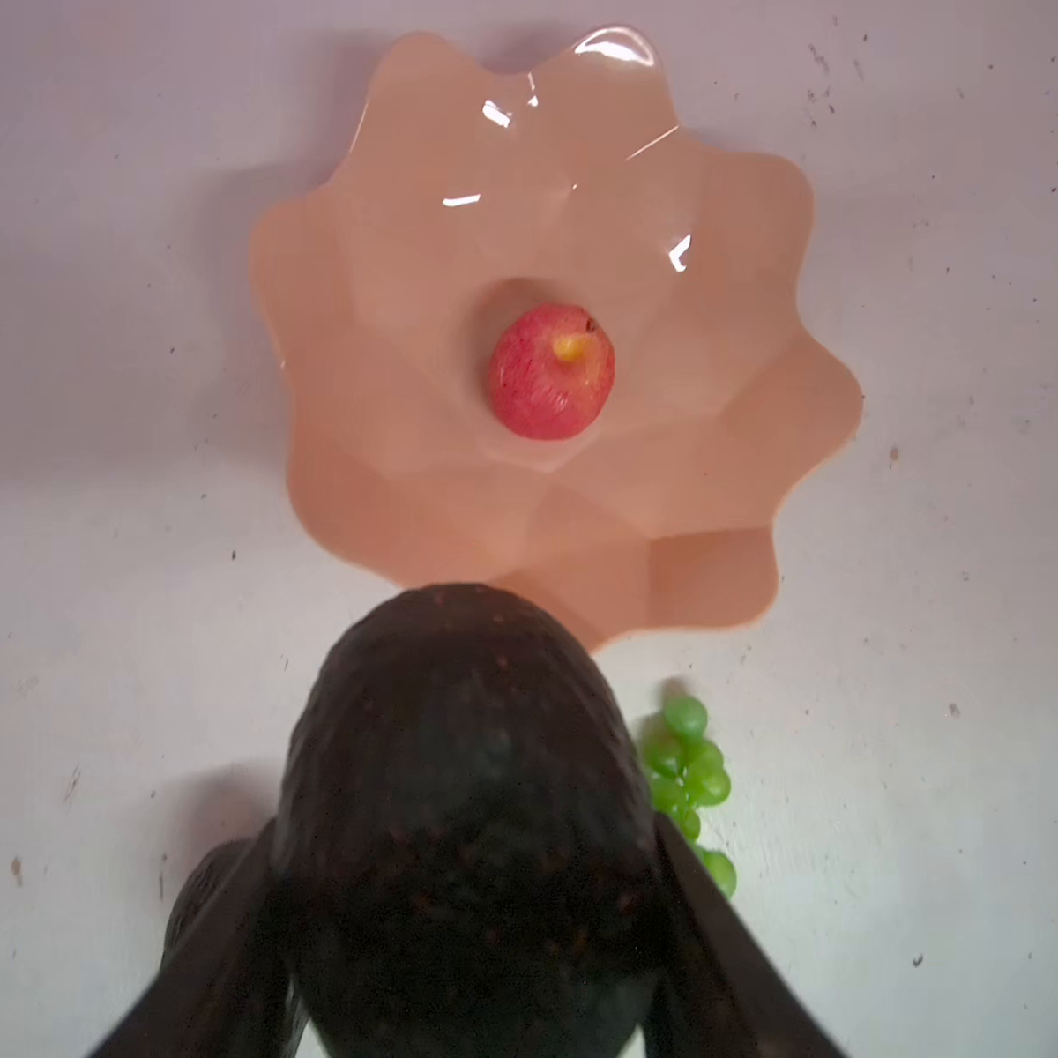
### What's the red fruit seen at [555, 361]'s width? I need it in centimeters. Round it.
Around 6 cm, I'd say.

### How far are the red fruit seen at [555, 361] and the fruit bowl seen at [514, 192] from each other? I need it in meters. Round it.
roughly 0.09 m

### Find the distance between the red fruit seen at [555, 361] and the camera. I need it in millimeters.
Roughly 260 mm.

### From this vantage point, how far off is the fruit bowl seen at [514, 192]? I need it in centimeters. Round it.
Its depth is about 29 cm.

